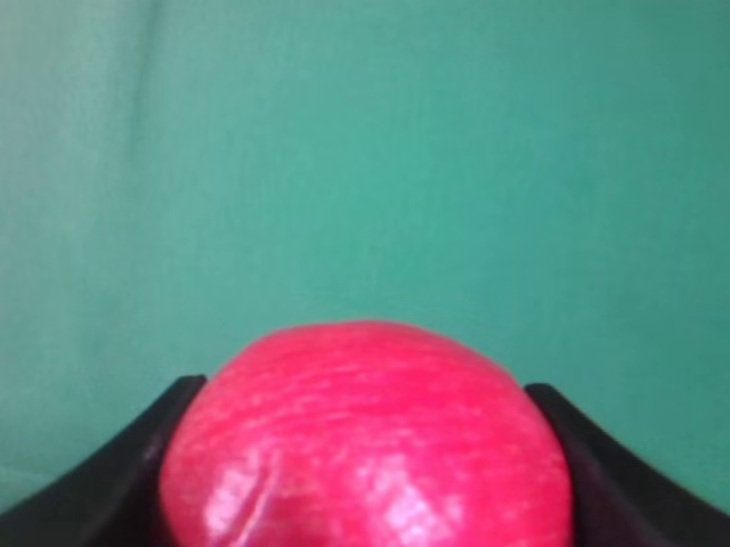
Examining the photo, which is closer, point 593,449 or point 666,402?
point 593,449

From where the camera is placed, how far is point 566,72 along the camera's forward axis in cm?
16.6

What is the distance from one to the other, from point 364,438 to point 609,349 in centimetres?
11.0

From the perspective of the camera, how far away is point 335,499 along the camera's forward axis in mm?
73

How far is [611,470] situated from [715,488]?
0.346 ft

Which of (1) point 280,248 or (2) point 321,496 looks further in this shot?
(1) point 280,248

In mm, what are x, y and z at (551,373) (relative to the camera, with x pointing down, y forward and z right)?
(31, 159, 53)

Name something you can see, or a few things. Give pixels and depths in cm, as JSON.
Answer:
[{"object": "apple", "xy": [365, 438], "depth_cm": 7.6}]

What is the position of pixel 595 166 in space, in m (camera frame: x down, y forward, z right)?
(-0.028, 0.165, 0.067)

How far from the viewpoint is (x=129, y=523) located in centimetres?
7.9

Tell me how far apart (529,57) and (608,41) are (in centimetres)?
2.5

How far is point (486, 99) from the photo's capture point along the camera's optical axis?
0.532 feet

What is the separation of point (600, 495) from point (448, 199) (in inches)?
3.64

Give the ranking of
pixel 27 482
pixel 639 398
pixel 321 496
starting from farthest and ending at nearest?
pixel 639 398 > pixel 27 482 > pixel 321 496

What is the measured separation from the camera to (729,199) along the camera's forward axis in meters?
0.169

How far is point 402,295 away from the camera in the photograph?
0.155 m

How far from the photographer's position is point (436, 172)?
0.521 ft

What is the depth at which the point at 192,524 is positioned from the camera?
7.7 cm
